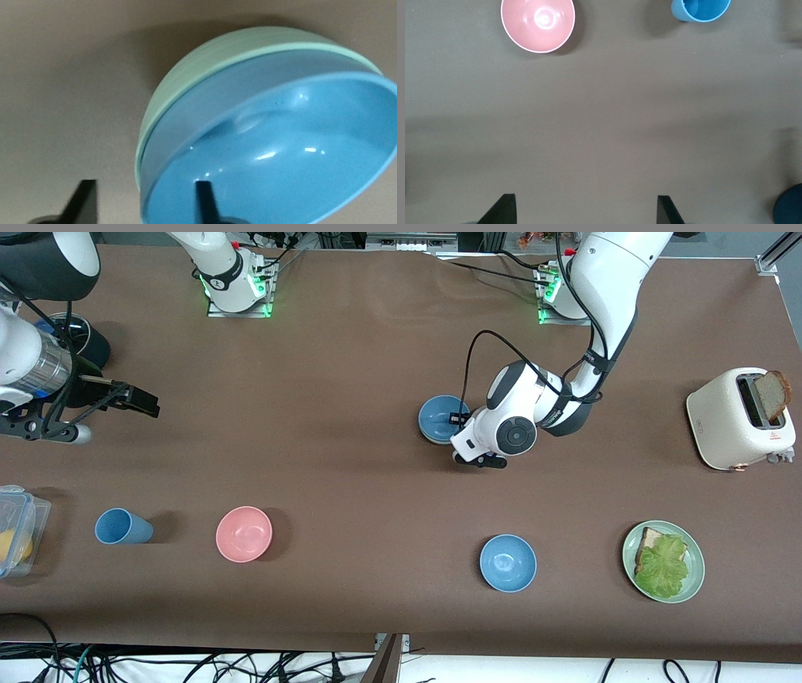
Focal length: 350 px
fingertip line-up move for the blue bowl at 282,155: Right by 8.2 centimetres, up by 0.3 centimetres.
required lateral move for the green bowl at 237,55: Right.
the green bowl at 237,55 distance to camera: 15.4 centimetres.
